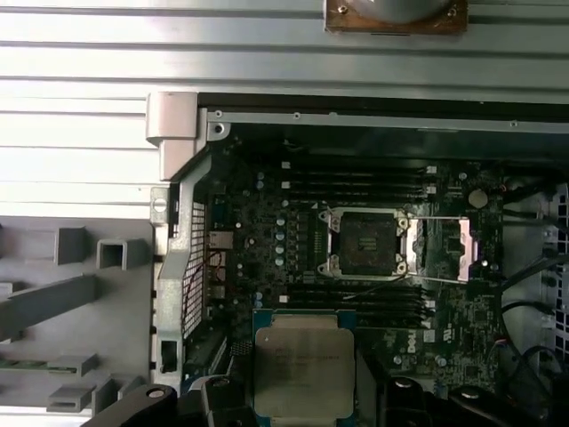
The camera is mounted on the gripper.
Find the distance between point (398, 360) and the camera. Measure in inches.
Point (398, 360) sits about 14.6 inches away.

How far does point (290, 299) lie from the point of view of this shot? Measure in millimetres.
363 millimetres.

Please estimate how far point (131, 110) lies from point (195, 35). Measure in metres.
0.113 metres

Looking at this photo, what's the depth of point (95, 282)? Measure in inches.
15.2 inches or so.

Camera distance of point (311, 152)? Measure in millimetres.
It's roughly 363 millimetres from the lens.

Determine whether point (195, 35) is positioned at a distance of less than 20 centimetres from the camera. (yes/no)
no

